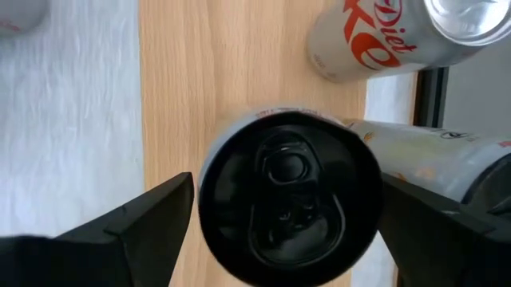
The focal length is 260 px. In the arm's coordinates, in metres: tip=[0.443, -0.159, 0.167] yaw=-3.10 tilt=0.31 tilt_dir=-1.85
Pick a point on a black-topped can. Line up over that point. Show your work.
Black-topped can: at (287, 191)
Where the gripper would land: (279, 187)
Gap right in the image ≈ -0.003 m
Gap up in the image ≈ 0.005 m
Image right, in the arm's axes = (cos(yaw), sin(yaw)) = (cos(-3.10), sin(-3.10)) = (-0.999, -0.042)
Image up, in the arm's axes = (-sin(yaw), cos(yaw)) = (0.042, -0.999)
Move = gap right * image right + gap up * image up = -0.003 * (-0.999, -0.042) + 0.005 * (0.042, -0.999) = (0.003, -0.005) m
Goal = tip + move = (0.443, -0.159) + (0.003, -0.005) = (0.446, -0.164) m
Length of the move = sqrt(0.003^2 + (-0.005)^2) = 0.006 m
Lined up to begin with (within 0.02 m)? 0.006 < 0.02, so yes
